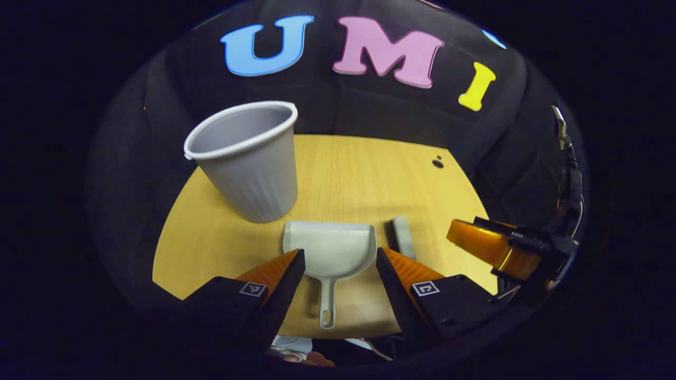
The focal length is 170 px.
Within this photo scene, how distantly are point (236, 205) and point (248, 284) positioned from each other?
19.8 centimetres

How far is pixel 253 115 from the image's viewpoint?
0.24m

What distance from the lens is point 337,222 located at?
310mm

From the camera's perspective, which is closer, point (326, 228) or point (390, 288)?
point (390, 288)

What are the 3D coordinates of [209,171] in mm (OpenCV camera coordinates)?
(-155, -30, 161)

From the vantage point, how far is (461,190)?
0.39 meters

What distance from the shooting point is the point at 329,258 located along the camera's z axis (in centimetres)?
24.8

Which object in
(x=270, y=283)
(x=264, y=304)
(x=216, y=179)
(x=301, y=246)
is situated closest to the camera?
(x=264, y=304)

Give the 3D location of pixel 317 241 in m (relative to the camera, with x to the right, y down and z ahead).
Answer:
(-0.032, 0.090, 0.266)

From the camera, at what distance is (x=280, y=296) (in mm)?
80

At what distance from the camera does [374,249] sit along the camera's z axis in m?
0.25

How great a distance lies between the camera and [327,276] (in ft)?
0.74

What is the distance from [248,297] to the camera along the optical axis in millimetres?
60

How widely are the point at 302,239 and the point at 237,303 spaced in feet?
0.70

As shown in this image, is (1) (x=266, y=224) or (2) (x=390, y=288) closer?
(2) (x=390, y=288)

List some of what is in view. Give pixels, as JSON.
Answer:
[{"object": "garbage bin", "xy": [248, 158]}, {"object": "dustpan", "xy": [330, 247]}, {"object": "desktop", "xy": [348, 174]}]

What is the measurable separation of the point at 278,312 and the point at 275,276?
30 millimetres
